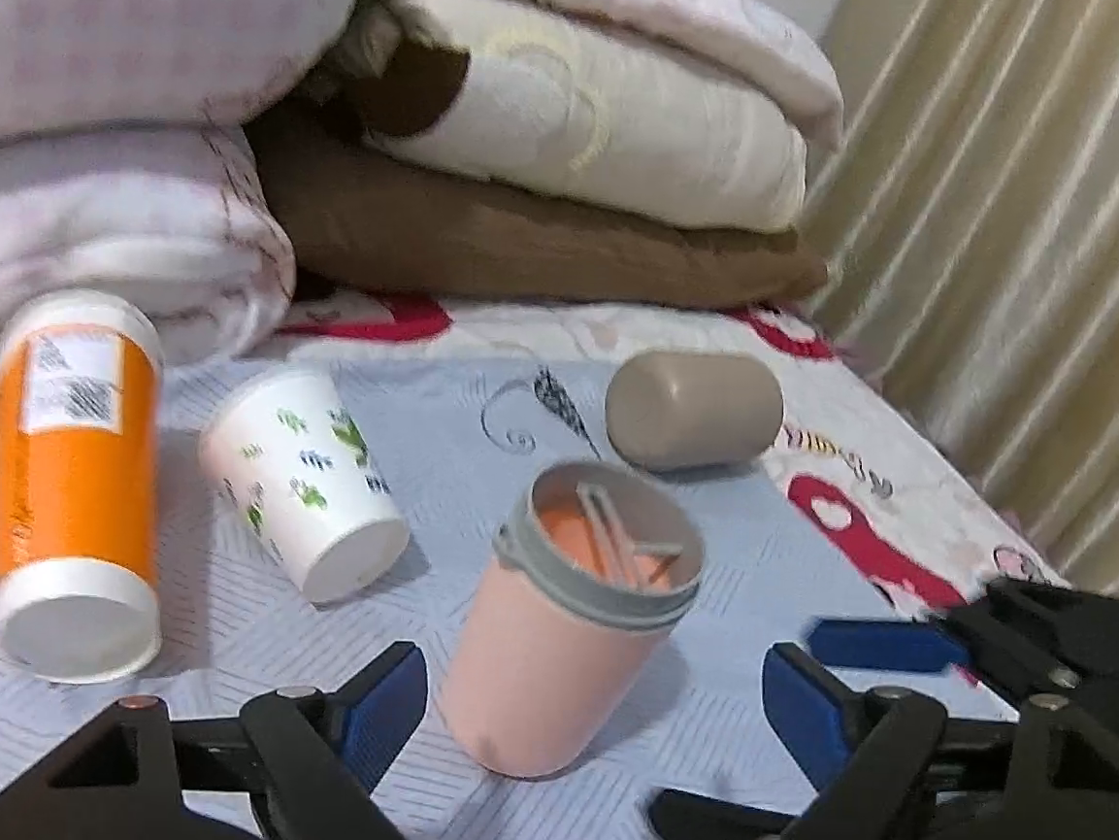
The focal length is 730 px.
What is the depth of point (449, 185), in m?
0.526
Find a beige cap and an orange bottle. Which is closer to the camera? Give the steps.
Beige cap: at (696, 412), depth ≈ 43.6 cm
Orange bottle: at (75, 480), depth ≈ 19.8 cm
Depths: 19.8 < 43.6
Closer: orange bottle
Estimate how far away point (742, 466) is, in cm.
52.3
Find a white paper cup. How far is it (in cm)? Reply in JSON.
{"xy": [303, 485], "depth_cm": 26.5}
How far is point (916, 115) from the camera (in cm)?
106.7
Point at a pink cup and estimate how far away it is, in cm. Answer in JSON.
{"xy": [570, 635], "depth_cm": 20.5}
